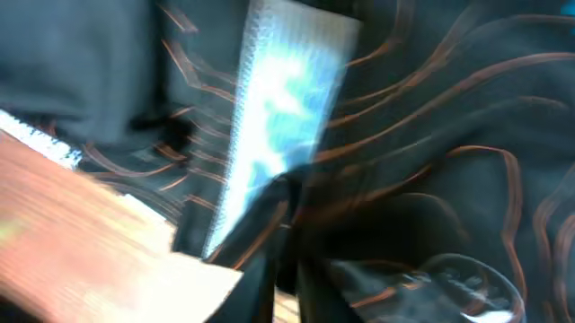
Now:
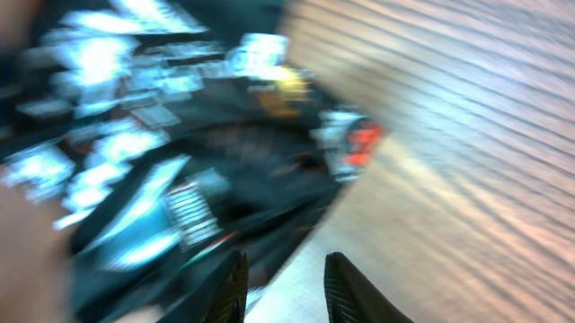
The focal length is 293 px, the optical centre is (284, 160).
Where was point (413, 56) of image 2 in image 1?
out of view
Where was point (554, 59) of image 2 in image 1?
out of view
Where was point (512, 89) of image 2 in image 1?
out of view
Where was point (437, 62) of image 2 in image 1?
out of view
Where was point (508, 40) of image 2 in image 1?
out of view
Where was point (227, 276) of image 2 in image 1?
on the gripper
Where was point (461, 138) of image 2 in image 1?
out of view
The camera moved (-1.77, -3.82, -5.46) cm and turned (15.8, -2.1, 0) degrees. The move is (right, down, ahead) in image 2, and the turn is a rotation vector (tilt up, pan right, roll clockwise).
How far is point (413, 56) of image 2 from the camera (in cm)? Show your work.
In image 1: out of view, so can't triangulate
Depth by eye: about 15.6 cm
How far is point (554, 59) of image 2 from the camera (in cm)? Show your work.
In image 1: out of view, so can't triangulate
Depth by eye: about 14.0 cm
